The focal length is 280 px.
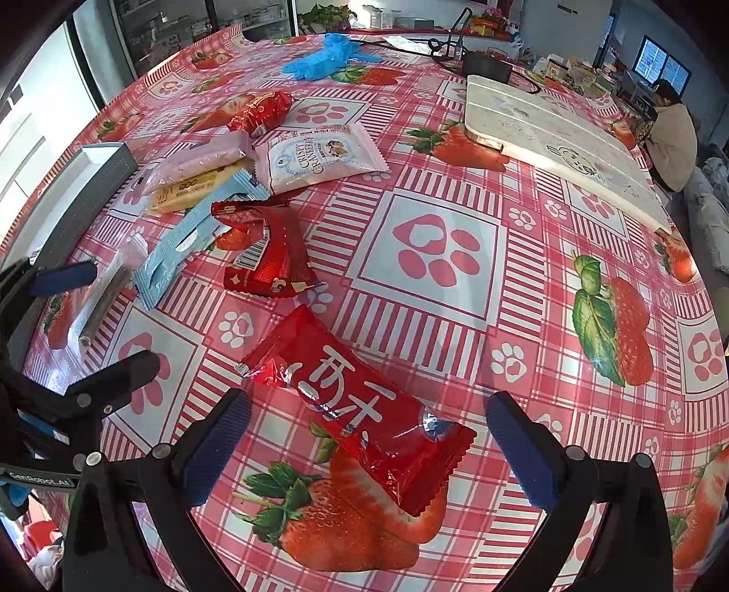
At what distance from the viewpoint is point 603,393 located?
0.348ft

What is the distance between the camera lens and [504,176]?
0.166 meters

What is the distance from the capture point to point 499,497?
92 mm

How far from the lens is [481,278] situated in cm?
13.2

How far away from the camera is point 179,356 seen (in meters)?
0.116

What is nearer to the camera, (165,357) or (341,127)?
(165,357)

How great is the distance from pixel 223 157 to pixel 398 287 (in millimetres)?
138

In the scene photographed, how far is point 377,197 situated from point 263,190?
0.066m

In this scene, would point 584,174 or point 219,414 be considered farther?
point 584,174

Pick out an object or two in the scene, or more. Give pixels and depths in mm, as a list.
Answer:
- table (524, 288): 130 mm
- long red packet (360, 408): 92 mm
- white board (547, 132): 186 mm

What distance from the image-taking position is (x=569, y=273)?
13.4 cm

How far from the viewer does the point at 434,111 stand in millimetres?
201

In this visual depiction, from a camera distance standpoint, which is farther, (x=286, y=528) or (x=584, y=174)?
(x=584, y=174)

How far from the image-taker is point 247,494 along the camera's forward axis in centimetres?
9.2

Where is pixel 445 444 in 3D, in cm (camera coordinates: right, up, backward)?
(2.8, -4.8, -9.0)

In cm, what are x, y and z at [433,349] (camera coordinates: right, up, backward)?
(2.8, -1.6, -11.8)

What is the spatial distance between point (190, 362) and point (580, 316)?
8.04 inches

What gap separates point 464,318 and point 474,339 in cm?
1.1
